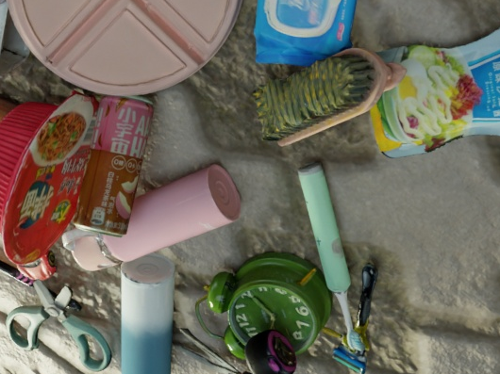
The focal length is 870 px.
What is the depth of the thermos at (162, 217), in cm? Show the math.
Opposite edges: (72, 257), (236, 187)
Actual size across the line of sight: about 19.8 cm
Apparent size = sqrt((236 - 72)^2 + (257 - 187)^2) = 178 px
Distance from the camera = focal length * actual size / apparent size = 870 * 19.8 / 178 = 96.8 cm
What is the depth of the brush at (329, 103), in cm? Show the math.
Opposite edges: (260, 124), (402, 65)
Actual size across the line of sight: about 14.2 cm
Apparent size = sqrt((402 - 260)^2 + (124 - 65)^2) = 154 px
Distance from the camera = focal length * actual size / apparent size = 870 * 14.2 / 154 = 80.2 cm
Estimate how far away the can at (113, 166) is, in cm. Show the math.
Opposite edges: (128, 97), (99, 233)
Actual size across the line of sight: about 14.6 cm
Apparent size = sqrt((128 - 99)^2 + (233 - 97)^2) = 139 px
Distance from the camera = focal length * actual size / apparent size = 870 * 14.6 / 139 = 91.4 cm
